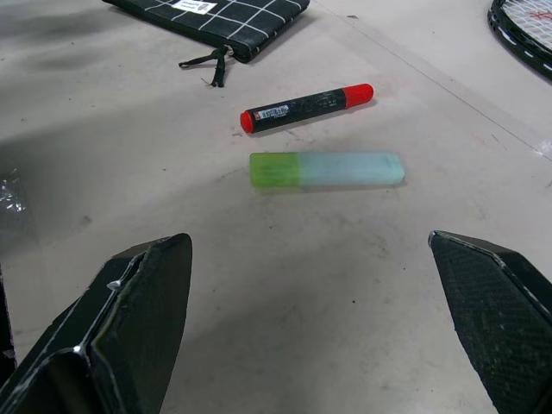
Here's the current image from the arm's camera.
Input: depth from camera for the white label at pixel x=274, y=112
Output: approx. 26 cm
